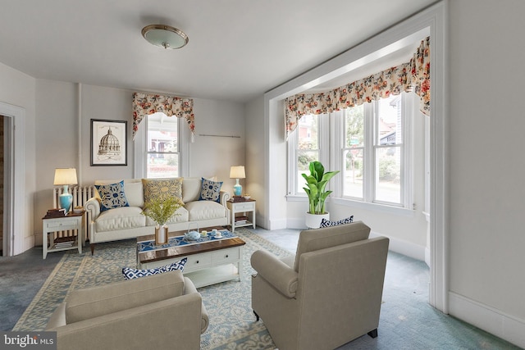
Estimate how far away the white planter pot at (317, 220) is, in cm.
419.5
